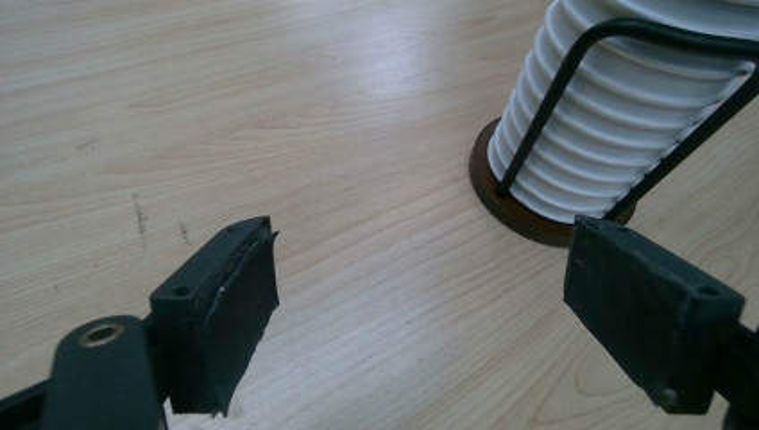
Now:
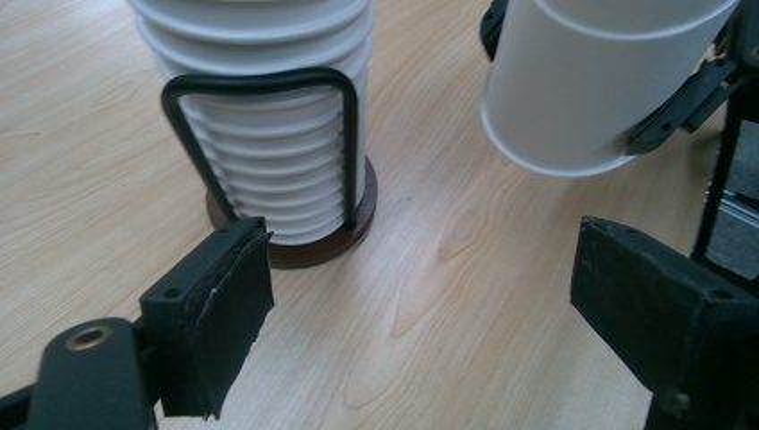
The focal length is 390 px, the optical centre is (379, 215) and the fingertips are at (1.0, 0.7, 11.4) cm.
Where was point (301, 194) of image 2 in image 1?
[605, 171]
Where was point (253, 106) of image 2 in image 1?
[659, 66]
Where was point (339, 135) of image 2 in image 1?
[691, 124]
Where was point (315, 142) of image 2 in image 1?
[668, 122]
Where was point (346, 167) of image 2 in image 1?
[662, 161]
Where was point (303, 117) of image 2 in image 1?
[684, 92]
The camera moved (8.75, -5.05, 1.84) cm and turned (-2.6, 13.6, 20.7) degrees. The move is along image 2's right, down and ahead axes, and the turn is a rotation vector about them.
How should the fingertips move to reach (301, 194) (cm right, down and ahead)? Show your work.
Match in image 1: (605, 171)
Lens distortion: small
With the camera's turn undone = (605, 171) rotated by (2.6, -13.6, -20.7) degrees = (468, 103)
Disparity in x = 468 - 301 = 167 px
Pixels from centre = 468 - 379 = 89 px
Depth = (focal length · move right - pixels from centre · move ahead) / disparity = (390 · 8.75 - 89 · 1.84) / 167 = (3412.5 - 163.76) / 167 = 3248.74 / 167 = 19.5 cm
Right of the camera = (x - centre x) · depth / focal length = (301 - 379) · 19.5 / 390 = -3.9 cm
Down from the camera = (y - centre y) · depth / focal length = (194 - 215) · 19.5 / 390 = -1.1 cm
From the fingertips = (right, down, depth) - fingertips = (-3.9, -1.1, 19.5) - (1.0, 0.7, 11.4) = (-4.9, -1.8, 8.1) cm
Would closing now pinch that exact spot? no
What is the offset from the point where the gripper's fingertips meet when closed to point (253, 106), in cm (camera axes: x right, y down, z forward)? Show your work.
Match in image 1: (659, 66)
Lens distortion: small
With the camera's turn undone = (659, 66) rotated by (2.6, -13.6, -20.7) degrees = (479, -3)
Disparity in x = 479 - 253 = 226 px
Pixels from centre = 479 - 379 = 100 px
Depth = (focal length · move right - pixels from centre · move ahead) / disparity = (390 · 8.75 - 100 · 1.84) / 226 = (3412.5 - 184) / 226 = 3228.5 / 226 = 14.3 cm
Right of the camera = (x - centre x) · depth / focal length = (253 - 379) · 14.3 / 390 = -4.6 cm
Down from the camera = (y - centre y) · depth / focal length = (106 - 215) · 14.3 / 390 = -4.0 cm
From the fingertips = (right, down, depth) - fingertips = (-4.6, -4.0, 14.3) - (1.0, 0.7, 11.4) = (-5.6, -4.7, 2.9) cm
Would closing now pinch that exact spot? no
